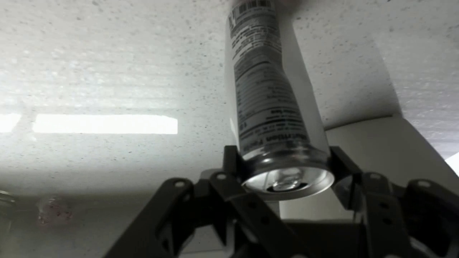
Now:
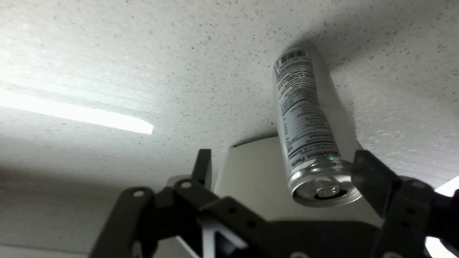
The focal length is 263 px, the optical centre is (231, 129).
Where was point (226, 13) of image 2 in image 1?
hidden
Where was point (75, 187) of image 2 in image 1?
[136, 199]
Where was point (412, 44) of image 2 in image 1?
out of view
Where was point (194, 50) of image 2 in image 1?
hidden
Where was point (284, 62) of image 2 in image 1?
moved
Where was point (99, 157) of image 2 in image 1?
[160, 172]
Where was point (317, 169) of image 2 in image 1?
moved
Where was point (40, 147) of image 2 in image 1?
[105, 174]
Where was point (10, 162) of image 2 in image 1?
[77, 190]
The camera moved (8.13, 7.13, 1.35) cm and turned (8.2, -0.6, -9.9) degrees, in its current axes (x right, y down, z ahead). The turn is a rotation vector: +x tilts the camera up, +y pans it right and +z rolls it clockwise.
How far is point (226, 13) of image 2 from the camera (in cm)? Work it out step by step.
In image 1: hidden, so can't triangulate
Depth by eye ≈ 25.3 cm
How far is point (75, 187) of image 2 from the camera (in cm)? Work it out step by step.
In image 1: (136, 199)
Lens distortion: small
Corrected for the turn = (136, 199) rotated by (-8.2, 0.6, 9.9) degrees = (120, 222)
Disparity in x = 120 − 75 = 45 px
Pixels from centre = 120 − 231 = -111 px
Depth = (focal length × move right − pixels from centre × move ahead) / disparity = (263 × 8.13 − (-111) × 1.35) / 45 = (2138.19 − (-149.85)) / 45 = 2288.04 / 45 = 50.8 cm
